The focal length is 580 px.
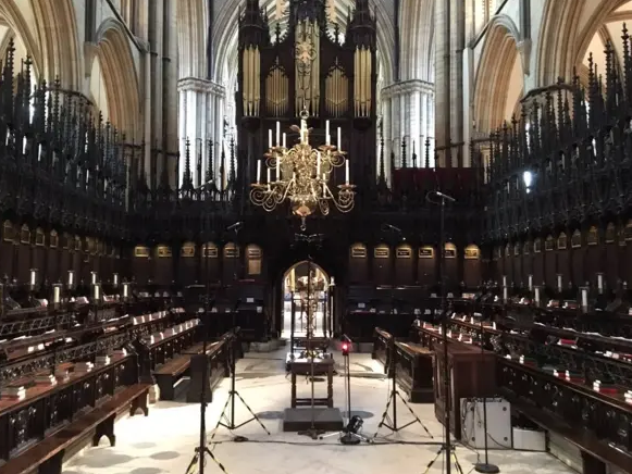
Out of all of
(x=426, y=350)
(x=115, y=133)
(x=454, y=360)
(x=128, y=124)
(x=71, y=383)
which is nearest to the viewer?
(x=71, y=383)

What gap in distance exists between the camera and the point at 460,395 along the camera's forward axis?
6960 millimetres

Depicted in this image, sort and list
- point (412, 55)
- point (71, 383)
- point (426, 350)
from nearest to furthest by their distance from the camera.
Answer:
point (71, 383) → point (426, 350) → point (412, 55)

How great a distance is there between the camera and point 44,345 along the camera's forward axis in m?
6.54

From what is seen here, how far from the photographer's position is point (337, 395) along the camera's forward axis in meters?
9.85

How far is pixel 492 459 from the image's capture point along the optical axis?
612cm

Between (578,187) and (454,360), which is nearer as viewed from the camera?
(454,360)

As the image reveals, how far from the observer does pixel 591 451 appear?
4.93 m

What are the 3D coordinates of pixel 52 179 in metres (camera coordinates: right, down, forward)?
(-5.13, -1.11, 11.30)

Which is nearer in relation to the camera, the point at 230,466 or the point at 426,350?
the point at 230,466

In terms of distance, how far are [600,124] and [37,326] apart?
9.67 meters

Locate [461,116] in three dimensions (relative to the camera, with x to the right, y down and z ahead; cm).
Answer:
(524, -432, 2110)

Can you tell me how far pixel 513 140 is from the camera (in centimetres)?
1424

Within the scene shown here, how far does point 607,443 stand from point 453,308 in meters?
11.4

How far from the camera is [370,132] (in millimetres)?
19057

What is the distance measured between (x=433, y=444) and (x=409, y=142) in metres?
24.6

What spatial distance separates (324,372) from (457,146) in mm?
14123

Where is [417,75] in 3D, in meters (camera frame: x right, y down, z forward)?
(5.01, -8.01, 29.08)

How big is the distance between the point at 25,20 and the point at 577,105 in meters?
13.6

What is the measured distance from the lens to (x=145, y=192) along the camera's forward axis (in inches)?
688

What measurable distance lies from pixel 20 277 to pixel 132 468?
6125mm

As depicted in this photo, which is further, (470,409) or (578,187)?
(578,187)

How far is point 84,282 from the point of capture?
13.5 metres
